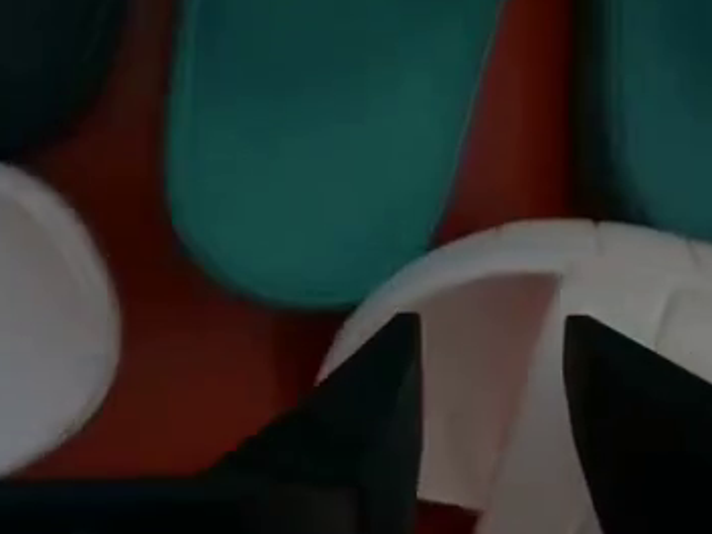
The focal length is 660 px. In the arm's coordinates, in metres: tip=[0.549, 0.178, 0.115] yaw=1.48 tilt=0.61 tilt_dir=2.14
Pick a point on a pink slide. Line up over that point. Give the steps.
Pink slide: pixel (490, 306)
Spot straight below the gripper: (345, 314)
Offset right in the picture ≈ 0.017 m
Offset up in the picture ≈ 0.005 m
Picture right, in the arm's axes = (cos(yaw), sin(yaw)) = (cos(1.48), sin(1.48)) = (0.091, 0.996)
Picture up, in the arm's axes = (-sin(yaw), cos(yaw)) = (-0.996, 0.091)
Move = offset right × picture right + offset up × picture up = 0.017 × (0.091, 0.996) + 0.005 × (-0.996, 0.091) = (-0.003, 0.017) m
Target = tip + move = (0.549, 0.178) + (-0.003, 0.017) = (0.546, 0.195) m
Length of the move = √((-0.003)² + 0.017²) = 0.017 m
Lined up before moving (within 0.02 m)? 0.017 < 0.02, so yes
